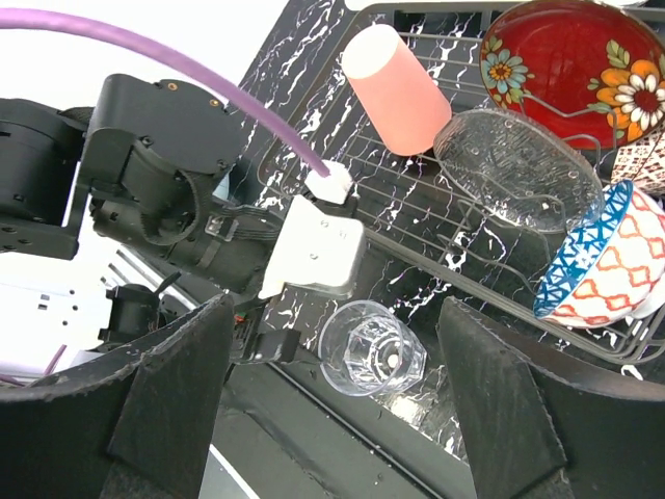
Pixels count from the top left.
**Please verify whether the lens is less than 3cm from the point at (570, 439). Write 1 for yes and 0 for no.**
0

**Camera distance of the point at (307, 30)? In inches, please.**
28.2in from the camera.

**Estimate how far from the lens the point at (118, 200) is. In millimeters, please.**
The depth is 224mm.

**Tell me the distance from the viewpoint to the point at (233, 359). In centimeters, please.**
Looks like 29.5cm.

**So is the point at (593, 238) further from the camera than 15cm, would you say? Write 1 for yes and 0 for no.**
1

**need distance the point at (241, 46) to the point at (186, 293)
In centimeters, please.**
Just about 51.0cm.

